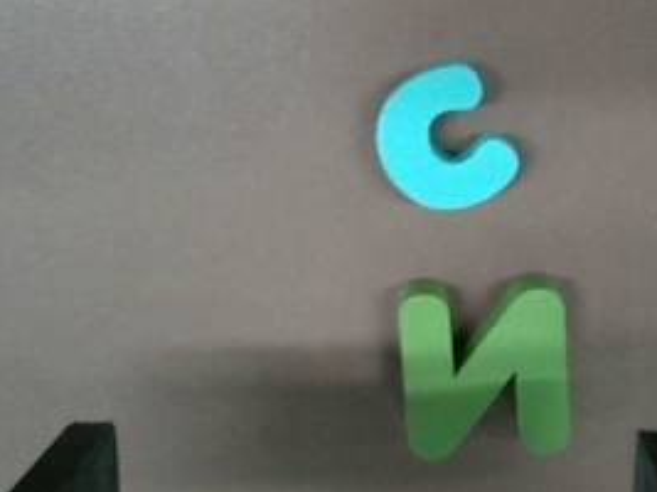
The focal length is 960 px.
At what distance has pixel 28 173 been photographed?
7.18 inches

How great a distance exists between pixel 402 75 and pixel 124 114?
0.051 m

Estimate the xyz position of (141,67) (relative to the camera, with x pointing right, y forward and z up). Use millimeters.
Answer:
(-33, 174, 32)

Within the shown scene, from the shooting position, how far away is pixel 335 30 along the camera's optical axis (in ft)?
0.548

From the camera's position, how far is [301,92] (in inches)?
6.73

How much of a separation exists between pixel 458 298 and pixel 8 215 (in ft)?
0.279

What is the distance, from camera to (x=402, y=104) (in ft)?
0.531

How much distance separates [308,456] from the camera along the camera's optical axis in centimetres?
19.1

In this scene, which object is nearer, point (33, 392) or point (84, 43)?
point (84, 43)

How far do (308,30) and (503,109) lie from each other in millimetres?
37

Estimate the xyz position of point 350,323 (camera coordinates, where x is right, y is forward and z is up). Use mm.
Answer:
(5, 182, -14)

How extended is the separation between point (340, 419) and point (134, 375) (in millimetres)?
40

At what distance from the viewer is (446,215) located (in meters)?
0.174

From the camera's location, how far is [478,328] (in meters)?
0.178

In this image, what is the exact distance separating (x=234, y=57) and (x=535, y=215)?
0.061m

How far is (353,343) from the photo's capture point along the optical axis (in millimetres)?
183

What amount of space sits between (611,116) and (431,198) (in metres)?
0.035

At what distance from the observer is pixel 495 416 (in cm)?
18.4

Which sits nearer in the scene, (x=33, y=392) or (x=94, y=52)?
(x=94, y=52)

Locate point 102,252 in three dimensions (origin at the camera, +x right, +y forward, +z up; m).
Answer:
(-0.042, 0.185, -0.001)
